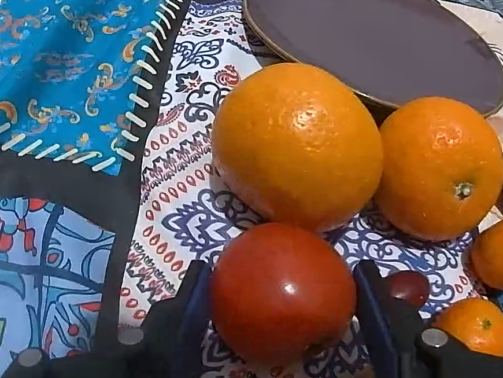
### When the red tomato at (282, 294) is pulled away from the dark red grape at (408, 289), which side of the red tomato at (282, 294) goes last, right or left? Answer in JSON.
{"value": "right"}

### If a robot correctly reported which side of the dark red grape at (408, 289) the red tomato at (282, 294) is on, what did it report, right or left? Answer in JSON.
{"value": "left"}

